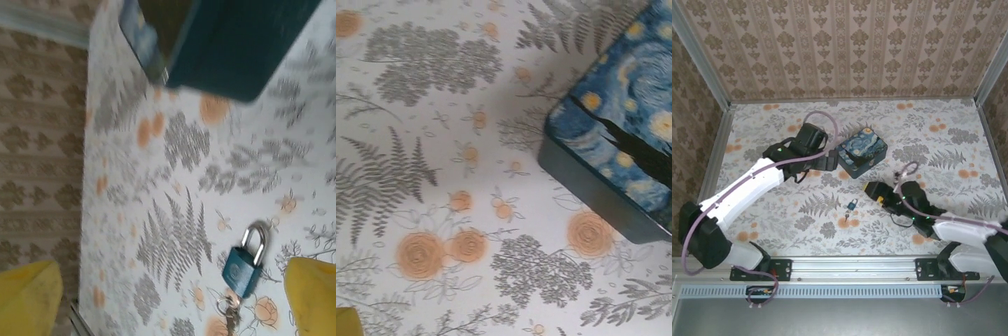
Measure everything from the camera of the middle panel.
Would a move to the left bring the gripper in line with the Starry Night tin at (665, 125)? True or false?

False

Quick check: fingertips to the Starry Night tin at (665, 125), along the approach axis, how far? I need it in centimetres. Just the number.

15.7

